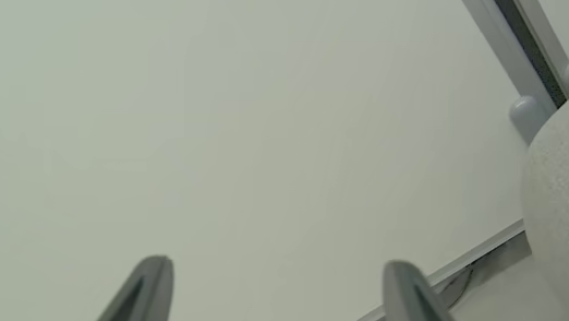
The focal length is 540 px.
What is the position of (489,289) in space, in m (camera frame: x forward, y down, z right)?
(0.832, 0.205, 0.328)

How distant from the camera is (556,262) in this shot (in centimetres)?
37.7

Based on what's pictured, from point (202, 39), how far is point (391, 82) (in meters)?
0.251

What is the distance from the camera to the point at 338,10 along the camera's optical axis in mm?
696

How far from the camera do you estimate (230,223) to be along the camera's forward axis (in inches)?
31.49

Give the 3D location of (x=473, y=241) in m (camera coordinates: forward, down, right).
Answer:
(0.806, 0.124, 0.288)

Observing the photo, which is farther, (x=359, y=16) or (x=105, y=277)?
(x=105, y=277)

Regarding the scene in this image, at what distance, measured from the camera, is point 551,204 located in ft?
1.283

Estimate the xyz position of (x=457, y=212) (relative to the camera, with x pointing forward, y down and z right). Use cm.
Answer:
(78.9, 7.7, 25.5)

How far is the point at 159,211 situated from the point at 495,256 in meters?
0.557

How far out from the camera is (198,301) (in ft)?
2.796

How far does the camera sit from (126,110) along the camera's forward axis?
0.743 m

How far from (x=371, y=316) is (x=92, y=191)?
479 millimetres

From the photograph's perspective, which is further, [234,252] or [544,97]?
[234,252]

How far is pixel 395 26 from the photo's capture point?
0.701m

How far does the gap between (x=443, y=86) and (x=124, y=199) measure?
0.474 meters

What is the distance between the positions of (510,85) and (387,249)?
0.285 m

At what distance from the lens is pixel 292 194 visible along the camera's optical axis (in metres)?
0.783

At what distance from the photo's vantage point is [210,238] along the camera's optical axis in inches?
31.89

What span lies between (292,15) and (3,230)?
537 mm

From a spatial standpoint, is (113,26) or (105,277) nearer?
(113,26)
